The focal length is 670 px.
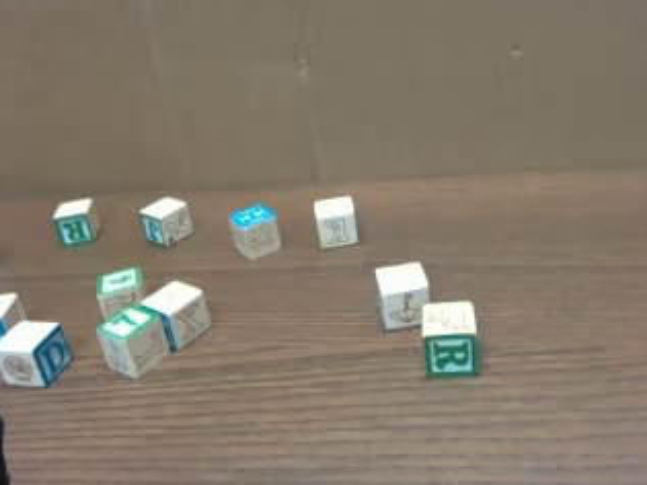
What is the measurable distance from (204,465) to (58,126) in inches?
18.96

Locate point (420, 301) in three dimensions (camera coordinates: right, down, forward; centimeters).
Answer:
(6.1, 3.6, 42.3)

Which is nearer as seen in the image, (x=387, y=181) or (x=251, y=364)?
(x=251, y=364)

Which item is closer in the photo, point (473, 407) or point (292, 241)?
point (473, 407)

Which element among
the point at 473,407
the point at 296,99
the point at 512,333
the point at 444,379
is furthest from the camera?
the point at 296,99

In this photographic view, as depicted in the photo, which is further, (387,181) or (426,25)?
(387,181)

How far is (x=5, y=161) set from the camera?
0.76m

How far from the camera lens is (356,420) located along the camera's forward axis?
1.211 ft

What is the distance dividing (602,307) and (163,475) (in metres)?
0.28

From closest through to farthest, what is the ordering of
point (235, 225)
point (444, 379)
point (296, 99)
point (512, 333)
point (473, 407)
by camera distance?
point (473, 407)
point (444, 379)
point (512, 333)
point (235, 225)
point (296, 99)

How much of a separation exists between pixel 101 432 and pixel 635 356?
0.31 m

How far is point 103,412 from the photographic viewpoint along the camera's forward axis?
409mm

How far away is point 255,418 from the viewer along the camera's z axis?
15.05 inches

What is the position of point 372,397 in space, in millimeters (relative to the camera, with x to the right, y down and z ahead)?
(28, 87, 381)

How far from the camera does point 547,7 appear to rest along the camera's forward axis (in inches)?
21.29

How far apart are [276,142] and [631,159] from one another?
334 mm

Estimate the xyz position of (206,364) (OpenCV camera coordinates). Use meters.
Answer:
(-0.074, 0.077, 0.433)

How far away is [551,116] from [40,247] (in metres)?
0.48

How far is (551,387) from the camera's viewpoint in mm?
365

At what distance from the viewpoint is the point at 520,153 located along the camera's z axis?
0.61 m

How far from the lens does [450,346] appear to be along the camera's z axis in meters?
0.38

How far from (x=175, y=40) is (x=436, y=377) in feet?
1.37

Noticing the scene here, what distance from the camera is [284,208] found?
2.033ft
